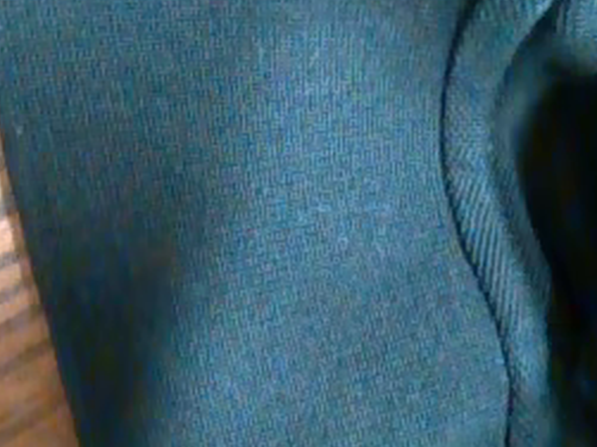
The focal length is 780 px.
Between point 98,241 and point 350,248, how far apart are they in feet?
0.10

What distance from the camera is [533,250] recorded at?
99 millimetres

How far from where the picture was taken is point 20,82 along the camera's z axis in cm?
9.6

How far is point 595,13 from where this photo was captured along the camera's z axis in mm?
81

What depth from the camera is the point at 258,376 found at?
9.7 cm

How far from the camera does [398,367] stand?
0.10 m

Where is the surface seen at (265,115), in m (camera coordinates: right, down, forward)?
(-0.004, -0.013, 0.095)

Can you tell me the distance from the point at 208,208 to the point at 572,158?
0.149 feet

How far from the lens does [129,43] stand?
0.309ft

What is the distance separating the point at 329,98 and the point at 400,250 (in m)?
0.02

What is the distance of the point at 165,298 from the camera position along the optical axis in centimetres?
9.6

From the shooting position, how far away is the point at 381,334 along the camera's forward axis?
0.10 m

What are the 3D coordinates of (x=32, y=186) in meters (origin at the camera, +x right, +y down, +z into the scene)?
(-0.032, -0.004, 0.096)

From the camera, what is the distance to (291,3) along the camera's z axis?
91 millimetres

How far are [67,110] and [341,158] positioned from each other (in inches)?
1.30

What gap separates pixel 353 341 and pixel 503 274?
0.84 inches

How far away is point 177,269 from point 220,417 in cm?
1.9

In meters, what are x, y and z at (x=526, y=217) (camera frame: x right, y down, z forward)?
(0.030, -0.001, 0.098)
